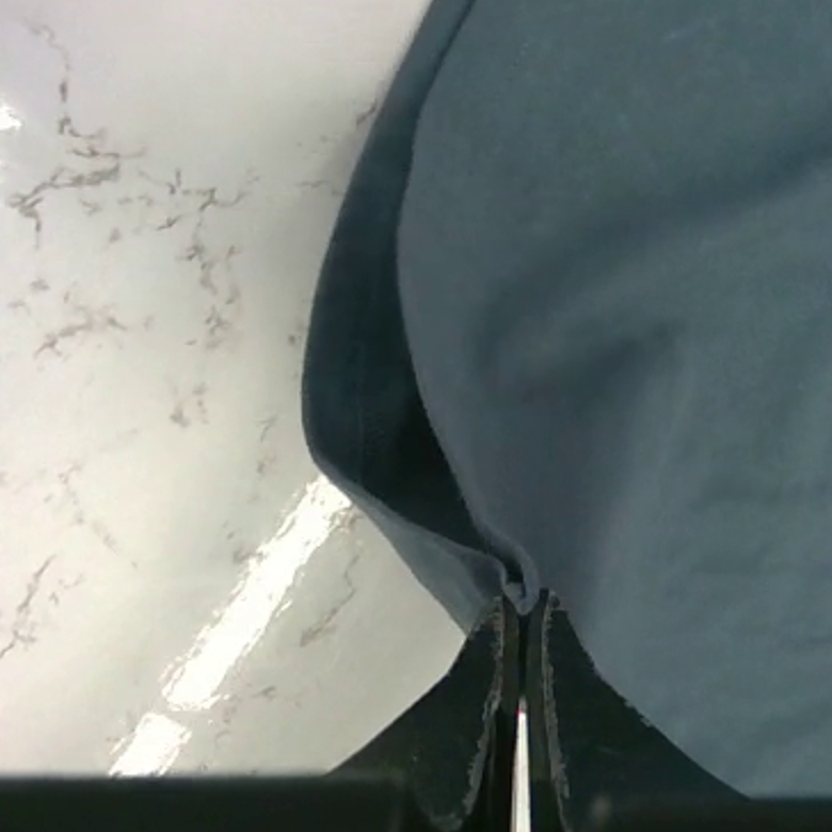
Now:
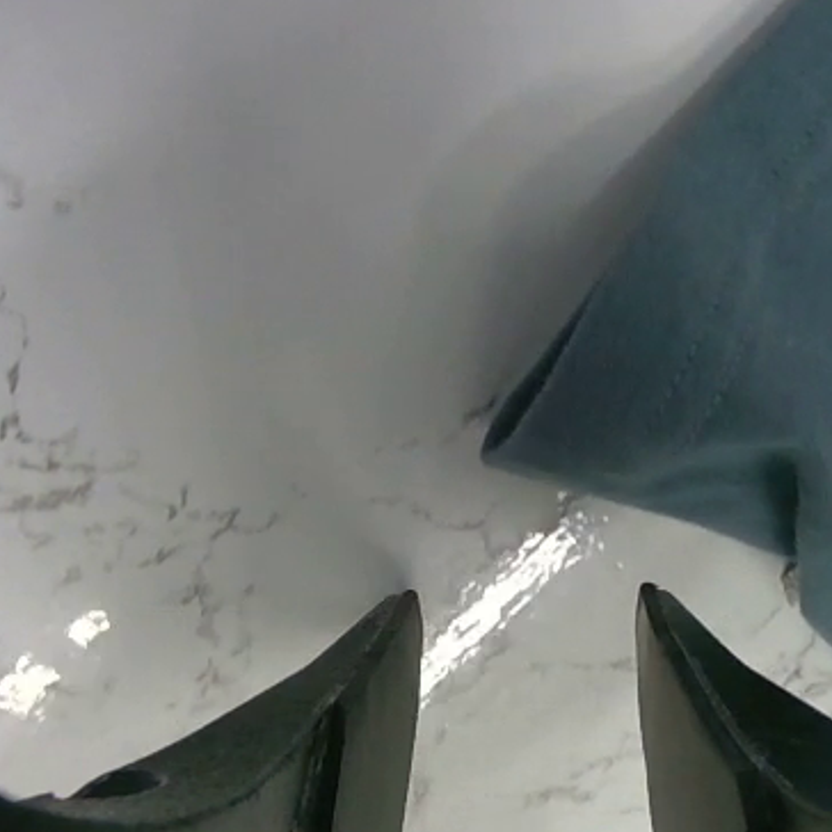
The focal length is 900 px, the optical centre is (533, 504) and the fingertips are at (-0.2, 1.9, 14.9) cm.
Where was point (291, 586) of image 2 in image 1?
[258, 249]
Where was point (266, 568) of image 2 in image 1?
[240, 233]
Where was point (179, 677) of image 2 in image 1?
[193, 319]
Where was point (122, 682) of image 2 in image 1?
[155, 321]
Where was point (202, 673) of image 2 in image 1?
[209, 317]
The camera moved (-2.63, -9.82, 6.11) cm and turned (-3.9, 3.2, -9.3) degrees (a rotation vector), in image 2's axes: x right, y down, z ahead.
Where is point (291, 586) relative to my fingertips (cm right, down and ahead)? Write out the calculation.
Match in image 1: (258, 249)
Lens distortion: small
With the camera's turn undone = (258, 249) rotated by (3.9, -3.2, 9.3) degrees = (247, 129)
Parallax in y = 129 - 586 = -457 px
Pixels from centre = 129 - 504 = -375 px
Depth = (focal length * move down - pixels from centre * move ahead) / parallax = (900 * (-9.82) - (-375) * 6.11) / (-457) = (-8838 - (-2291.25)) / (-457) = -6546.75 / (-457) = 14.3 cm
Right of the camera = (x - centre x) * depth / focal length = (291 - 533) * 14.3 / 900 = -3.8 cm
Down from the camera = (y - centre y) * depth / focal length = (586 - 504) * 14.3 / 900 = 1.3 cm
From the fingertips = (right, down, depth) - fingertips = (-3.8, 1.3, 14.3) - (-0.2, 1.9, 14.9) = (-3.6, -0.6, -0.6) cm
Between the fingers? maybe
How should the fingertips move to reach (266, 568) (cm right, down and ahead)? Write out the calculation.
Match in image 1: (240, 233)
Lens distortion: small
With the camera's turn undone = (240, 233) rotated by (3.9, -3.2, 9.3) degrees = (231, 109)
Parallax in y = 109 - 568 = -459 px
Pixels from centre = 109 - 504 = -395 px
Depth = (focal length * move down - pixels from centre * move ahead) / parallax = (900 * (-9.82) - (-395) * 6.11) / (-459) = (-8838 - (-2413.45)) / (-459) = -6424.55 / (-459) = 14.0 cm
Right of the camera = (x - centre x) * depth / focal length = (266 - 533) * 14.0 / 900 = -4.2 cm
Down from the camera = (y - centre y) * depth / focal length = (568 - 504) * 14.0 / 900 = 1.0 cm
From the fingertips = (right, down, depth) - fingertips = (-4.2, 1.0, 14.0) - (-0.2, 1.9, 14.9) = (-4.0, -0.9, -0.9) cm
Between the fingers? maybe
